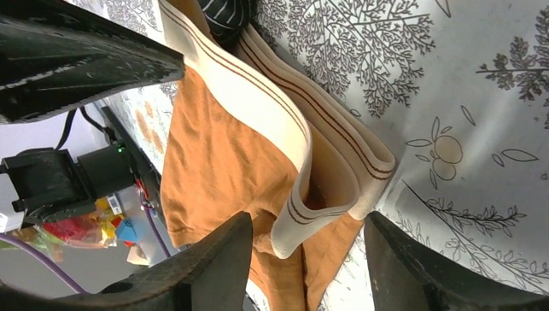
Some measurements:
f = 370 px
Roughly how far is the point at 500,63 from the point at 2,99 in the actual scene?
(a) 0.65 m
(b) 1.19 m
(c) 0.35 m
(d) 0.19 m
d
For this photo, is the point at 2,99 or the point at 391,153 closer to the camera?
(a) the point at 391,153
(b) the point at 2,99
a
Does the point at 77,53 or the point at 45,246 sit farther from the camera?
(a) the point at 77,53
(b) the point at 45,246
b
Estimate how far from the lens the point at 378,167 is.
(a) 0.13 m
(b) 0.07 m
a
What's nearer the camera in this picture, the point at 77,71 or the point at 500,63?
(a) the point at 77,71
(b) the point at 500,63
b
Find the distance between the point at 45,246 and the point at 77,71.
(a) 0.94 m
(b) 1.83 m
(c) 3.54 m
(d) 6.85 m
a
Please estimate how far the point at 77,53 lies from the point at 378,167.
(a) 0.07 m
(b) 0.03 m
(c) 0.13 m
c
